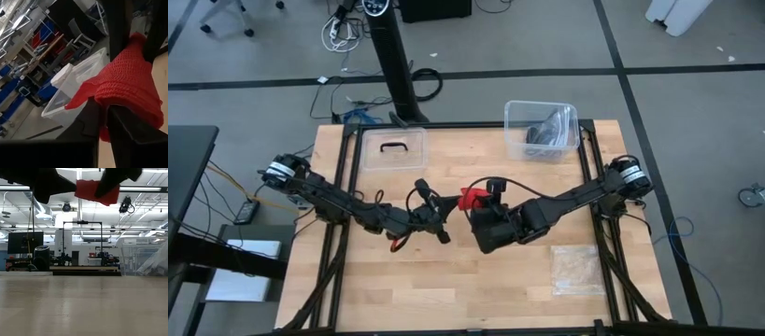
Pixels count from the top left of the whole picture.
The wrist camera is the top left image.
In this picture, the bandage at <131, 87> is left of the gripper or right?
right
